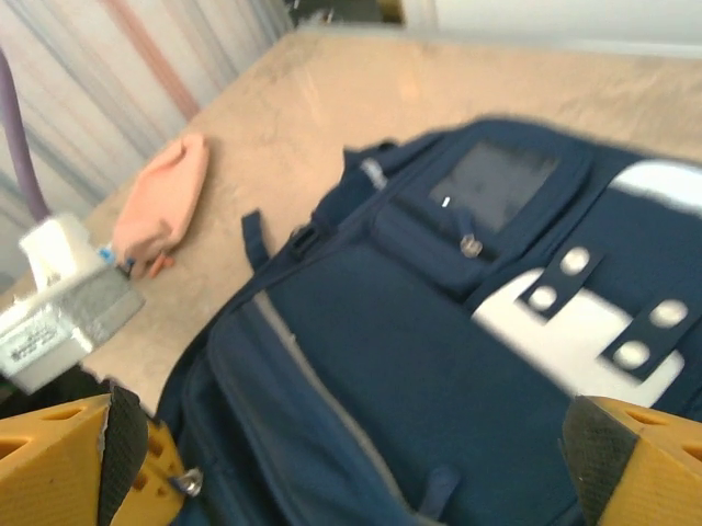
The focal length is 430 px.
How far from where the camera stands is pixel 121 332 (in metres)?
0.48

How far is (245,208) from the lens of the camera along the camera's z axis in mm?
534

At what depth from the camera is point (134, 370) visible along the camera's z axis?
1.452ft

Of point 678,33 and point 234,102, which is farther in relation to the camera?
point 234,102

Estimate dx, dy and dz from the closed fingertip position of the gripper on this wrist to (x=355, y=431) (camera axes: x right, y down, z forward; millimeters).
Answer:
(1, 66, 163)

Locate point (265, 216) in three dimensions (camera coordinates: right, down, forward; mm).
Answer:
(-104, -54, 513)

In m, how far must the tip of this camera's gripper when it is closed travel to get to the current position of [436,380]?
0.19

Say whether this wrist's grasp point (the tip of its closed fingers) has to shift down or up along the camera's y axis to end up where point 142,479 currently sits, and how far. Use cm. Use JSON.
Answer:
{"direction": "down", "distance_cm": 6.9}

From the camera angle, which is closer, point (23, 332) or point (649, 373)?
point (23, 332)

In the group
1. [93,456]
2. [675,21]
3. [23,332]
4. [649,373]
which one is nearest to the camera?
[93,456]

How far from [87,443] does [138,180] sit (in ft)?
1.97

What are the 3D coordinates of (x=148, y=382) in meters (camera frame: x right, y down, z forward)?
(-0.206, 0.122, 0.428)

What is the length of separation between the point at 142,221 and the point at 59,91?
0.24 meters

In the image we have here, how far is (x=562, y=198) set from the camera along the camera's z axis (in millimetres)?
291

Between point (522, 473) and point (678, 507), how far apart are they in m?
0.19

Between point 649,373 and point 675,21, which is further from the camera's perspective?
point 675,21

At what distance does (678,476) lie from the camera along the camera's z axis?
0.206ft

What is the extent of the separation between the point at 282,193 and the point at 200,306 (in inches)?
6.56

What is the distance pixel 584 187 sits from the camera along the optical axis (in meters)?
0.30

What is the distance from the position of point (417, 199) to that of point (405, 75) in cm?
32.4

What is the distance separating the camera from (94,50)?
1.986ft

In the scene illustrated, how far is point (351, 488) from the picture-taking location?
237mm

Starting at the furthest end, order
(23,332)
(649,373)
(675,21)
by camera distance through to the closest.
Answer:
(675,21)
(649,373)
(23,332)

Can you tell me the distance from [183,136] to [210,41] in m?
0.18

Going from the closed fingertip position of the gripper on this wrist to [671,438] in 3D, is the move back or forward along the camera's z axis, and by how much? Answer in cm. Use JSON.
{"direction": "back", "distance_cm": 2.2}

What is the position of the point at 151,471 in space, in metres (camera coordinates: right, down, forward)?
(-0.099, 0.104, 0.210)

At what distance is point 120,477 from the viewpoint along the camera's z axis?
0.09 metres
